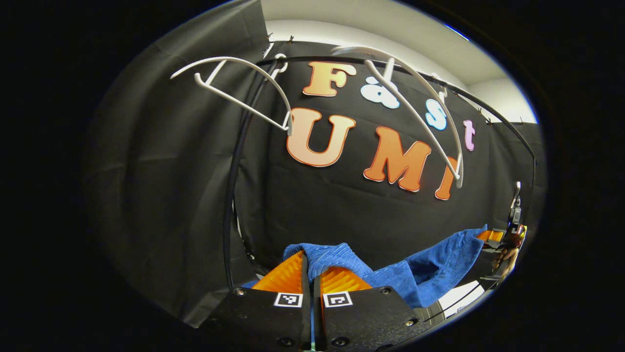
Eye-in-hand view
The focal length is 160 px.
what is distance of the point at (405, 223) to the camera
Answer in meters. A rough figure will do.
approximately 0.72 meters

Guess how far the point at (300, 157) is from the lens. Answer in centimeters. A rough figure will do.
approximately 75 centimeters

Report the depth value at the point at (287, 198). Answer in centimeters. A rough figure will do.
approximately 82 centimeters

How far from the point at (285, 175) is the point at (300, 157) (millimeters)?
approximately 138 millimeters

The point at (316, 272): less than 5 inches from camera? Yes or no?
yes

